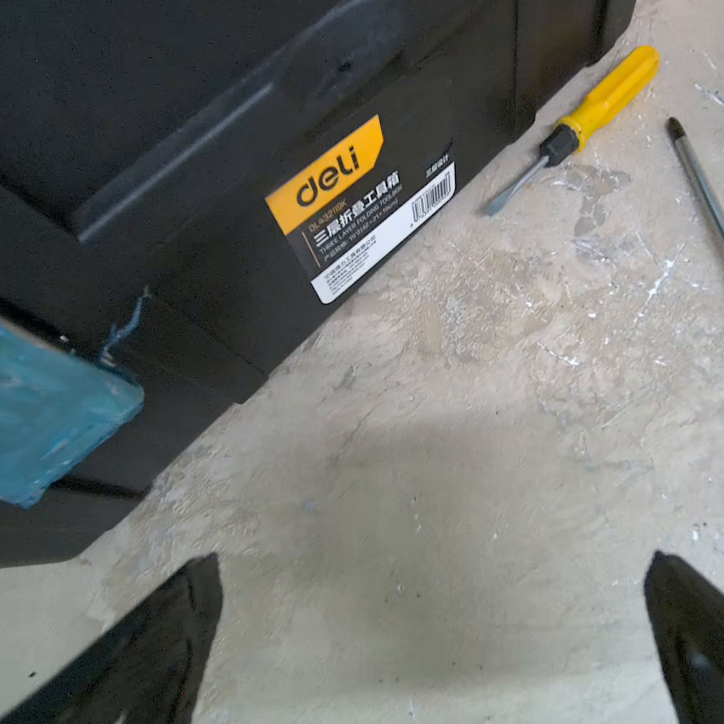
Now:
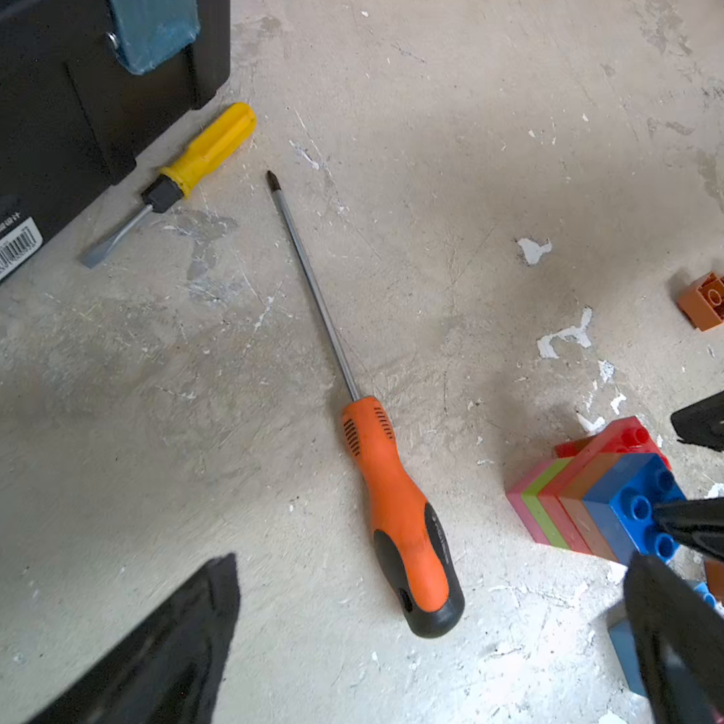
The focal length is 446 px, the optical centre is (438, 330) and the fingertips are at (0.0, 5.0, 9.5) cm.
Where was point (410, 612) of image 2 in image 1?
out of view
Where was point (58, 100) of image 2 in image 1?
[502, 29]
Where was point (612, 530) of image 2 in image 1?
out of view
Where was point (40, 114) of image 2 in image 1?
[487, 43]
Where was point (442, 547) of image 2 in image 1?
out of view
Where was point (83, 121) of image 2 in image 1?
[511, 58]
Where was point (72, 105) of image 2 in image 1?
[508, 37]
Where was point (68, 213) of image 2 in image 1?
[476, 166]
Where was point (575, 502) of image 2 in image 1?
out of view
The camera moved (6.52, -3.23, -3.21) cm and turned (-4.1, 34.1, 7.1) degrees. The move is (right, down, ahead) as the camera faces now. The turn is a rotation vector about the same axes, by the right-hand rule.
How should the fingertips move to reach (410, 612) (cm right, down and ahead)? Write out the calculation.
Same point in image 1: out of view, so can't triangulate
Estimated depth: about 20.4 cm
Right of the camera: about -1.3 cm
Down from the camera: about 12.1 cm
Offset = (right, down, depth) - fingertips = (-1.3, 12.1, 20.4) - (0.0, 5.0, 9.5) = (-1.3, 7.1, 10.9) cm
If I closed now, would that point be between the fingertips? no
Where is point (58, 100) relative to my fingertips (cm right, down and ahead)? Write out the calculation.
Same point in image 1: (502, 29)
Lens distortion: small
With the camera's turn undone = (502, 29) rotated by (4.1, -34.1, -7.1) degrees = (166, -54)
Shift in y = -54 - 100 = -154 px
Pixels from centre = -54 - 330 = -384 px
Depth = (focal length * move down - pixels from centre * move ahead) / shift = (446 * (-3.23) - (-384) * (-3.21)) / (-154) = (-1440.58 - 1232.64) / (-154) = -2673.22 / (-154) = 17.4 cm
Right of the camera: about -14.8 cm
Down from the camera: about -8.4 cm
Offset = (right, down, depth) - fingertips = (-14.8, -8.4, 17.4) - (0.0, 5.0, 9.5) = (-14.8, -13.4, 7.9) cm
If I closed now, would that point be between the fingertips? no
